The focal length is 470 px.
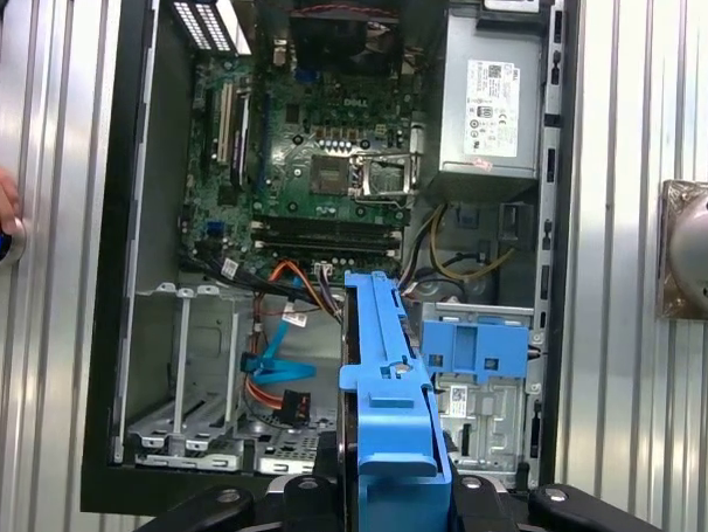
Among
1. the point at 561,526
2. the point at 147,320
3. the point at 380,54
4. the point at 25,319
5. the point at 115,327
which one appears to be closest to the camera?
the point at 561,526

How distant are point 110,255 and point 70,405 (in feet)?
0.890

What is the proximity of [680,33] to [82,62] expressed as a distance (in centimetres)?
70.3

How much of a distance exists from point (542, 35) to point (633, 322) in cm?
34.0

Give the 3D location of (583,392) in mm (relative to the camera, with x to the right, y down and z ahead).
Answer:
(263, 145, 526)

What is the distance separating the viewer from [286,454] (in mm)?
388

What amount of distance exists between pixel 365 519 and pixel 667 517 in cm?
58.9

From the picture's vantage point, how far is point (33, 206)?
0.525 m

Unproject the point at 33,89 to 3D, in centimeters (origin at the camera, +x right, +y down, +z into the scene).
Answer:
(-37.2, -20.5, 53.3)

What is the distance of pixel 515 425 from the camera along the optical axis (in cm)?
36.1

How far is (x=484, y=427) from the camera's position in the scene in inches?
14.15

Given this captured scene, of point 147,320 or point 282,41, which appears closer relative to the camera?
point 147,320

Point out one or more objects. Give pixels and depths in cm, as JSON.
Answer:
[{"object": "disk", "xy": [384, 374], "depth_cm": 13.8}]

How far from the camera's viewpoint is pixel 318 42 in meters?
0.420

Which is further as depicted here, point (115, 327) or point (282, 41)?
point (282, 41)

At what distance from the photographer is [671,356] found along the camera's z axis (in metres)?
0.528

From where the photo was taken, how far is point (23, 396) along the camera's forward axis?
0.515 metres

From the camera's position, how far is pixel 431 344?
0.352 m
